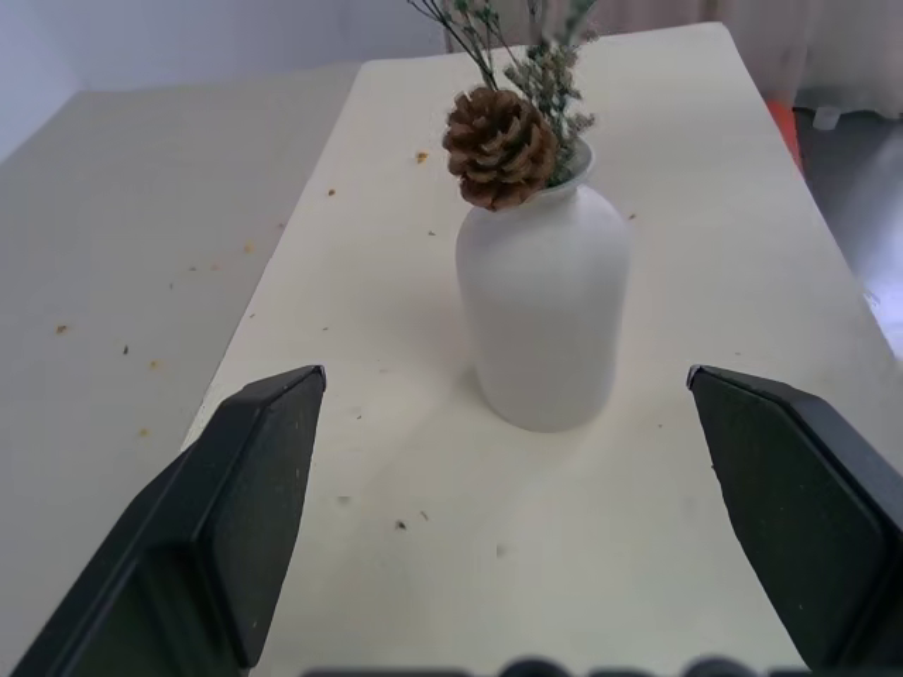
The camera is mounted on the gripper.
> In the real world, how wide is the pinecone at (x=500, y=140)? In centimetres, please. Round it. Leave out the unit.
4
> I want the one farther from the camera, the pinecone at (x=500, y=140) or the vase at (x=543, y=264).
vase
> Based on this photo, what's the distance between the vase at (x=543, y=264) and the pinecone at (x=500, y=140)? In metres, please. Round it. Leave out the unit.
0.06
